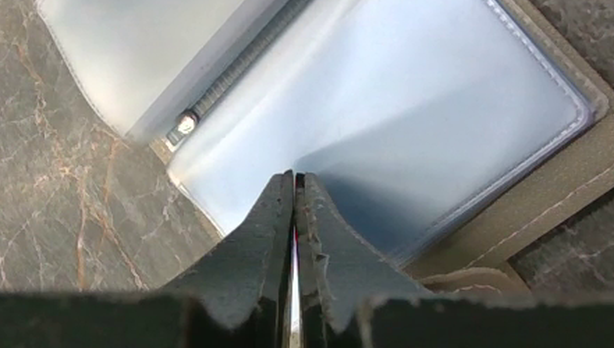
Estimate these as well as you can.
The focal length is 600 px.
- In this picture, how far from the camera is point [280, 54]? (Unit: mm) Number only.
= 149
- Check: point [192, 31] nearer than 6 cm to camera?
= No
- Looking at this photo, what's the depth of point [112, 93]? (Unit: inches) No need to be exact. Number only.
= 6
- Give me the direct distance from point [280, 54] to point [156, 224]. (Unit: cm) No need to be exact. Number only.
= 7
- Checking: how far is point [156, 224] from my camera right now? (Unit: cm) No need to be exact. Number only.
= 19
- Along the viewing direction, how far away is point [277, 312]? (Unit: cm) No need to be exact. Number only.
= 7
